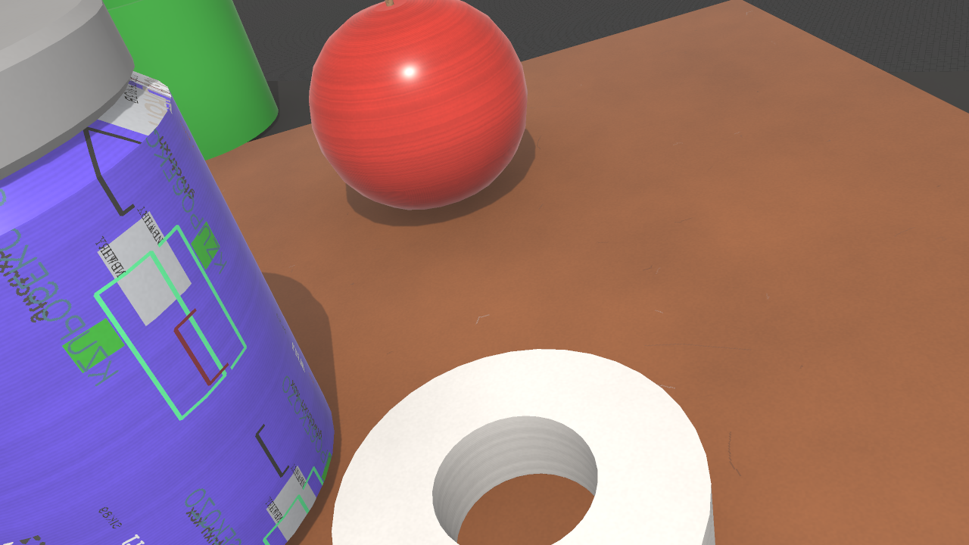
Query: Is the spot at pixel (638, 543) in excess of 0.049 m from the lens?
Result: yes
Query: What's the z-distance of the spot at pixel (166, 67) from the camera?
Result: 0.329 m
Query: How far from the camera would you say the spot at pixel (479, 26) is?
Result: 0.233 m
